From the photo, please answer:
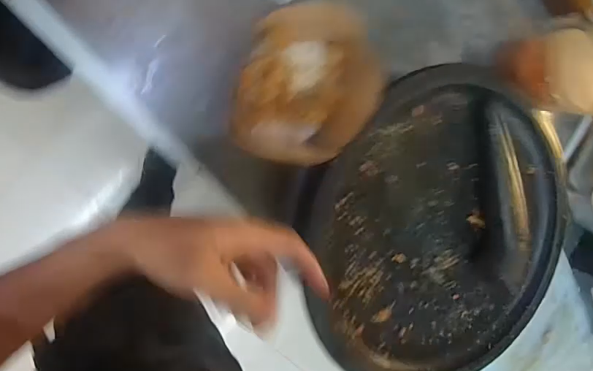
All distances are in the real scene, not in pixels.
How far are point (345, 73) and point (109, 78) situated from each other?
0.771ft

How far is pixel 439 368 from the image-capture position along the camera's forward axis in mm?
523

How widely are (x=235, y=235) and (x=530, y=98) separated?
39.9 cm

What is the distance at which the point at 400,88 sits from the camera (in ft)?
1.475

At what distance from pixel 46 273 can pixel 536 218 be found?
56.2 cm

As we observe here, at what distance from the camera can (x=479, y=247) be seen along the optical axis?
0.520 m

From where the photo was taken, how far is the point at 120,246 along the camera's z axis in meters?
0.268

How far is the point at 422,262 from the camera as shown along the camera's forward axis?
504mm

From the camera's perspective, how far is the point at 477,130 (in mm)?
486

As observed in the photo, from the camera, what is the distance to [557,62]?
0.439 m

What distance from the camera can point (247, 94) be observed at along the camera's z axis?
406 mm

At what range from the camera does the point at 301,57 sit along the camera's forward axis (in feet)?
1.353

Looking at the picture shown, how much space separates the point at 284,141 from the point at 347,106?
0.071 meters

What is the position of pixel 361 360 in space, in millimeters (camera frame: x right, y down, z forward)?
(78, 191, 471)

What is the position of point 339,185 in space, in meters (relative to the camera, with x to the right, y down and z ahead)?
(0.041, 0.000, 0.433)

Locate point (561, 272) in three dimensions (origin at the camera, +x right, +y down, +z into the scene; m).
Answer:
(0.470, 0.146, 0.673)
